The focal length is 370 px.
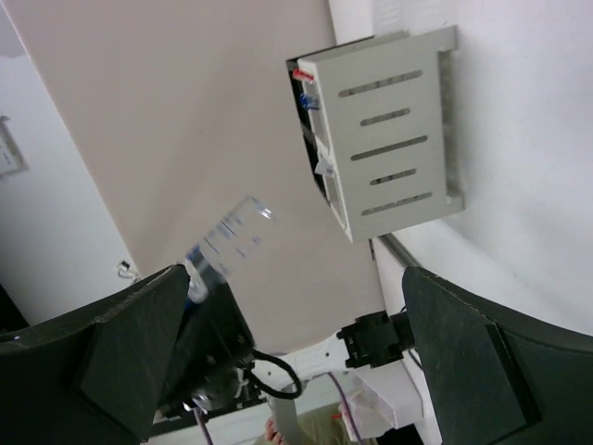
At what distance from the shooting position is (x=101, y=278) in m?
1.92

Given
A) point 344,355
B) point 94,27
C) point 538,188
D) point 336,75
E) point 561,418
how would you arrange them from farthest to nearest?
point 94,27
point 344,355
point 336,75
point 538,188
point 561,418

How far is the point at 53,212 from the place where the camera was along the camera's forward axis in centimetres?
176.4

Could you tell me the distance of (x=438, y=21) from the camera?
0.34 m

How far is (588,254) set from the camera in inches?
9.70

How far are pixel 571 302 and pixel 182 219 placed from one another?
691 millimetres

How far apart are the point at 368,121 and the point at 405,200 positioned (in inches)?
3.77

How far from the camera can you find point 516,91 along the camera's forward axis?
27.0cm

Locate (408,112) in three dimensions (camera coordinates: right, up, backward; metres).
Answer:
(0.110, 0.104, -0.349)

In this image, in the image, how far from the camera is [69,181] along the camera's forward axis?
1720mm

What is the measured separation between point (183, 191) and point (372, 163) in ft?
1.68

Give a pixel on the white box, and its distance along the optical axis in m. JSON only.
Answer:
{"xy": [389, 139], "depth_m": 0.355}

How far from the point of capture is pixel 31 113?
1.59m

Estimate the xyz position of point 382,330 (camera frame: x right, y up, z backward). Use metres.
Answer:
(0.141, -0.174, -0.577)

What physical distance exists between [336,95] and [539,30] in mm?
154

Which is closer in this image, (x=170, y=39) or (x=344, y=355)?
(x=344, y=355)

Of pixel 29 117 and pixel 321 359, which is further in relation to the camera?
pixel 29 117

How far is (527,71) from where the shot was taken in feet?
0.83
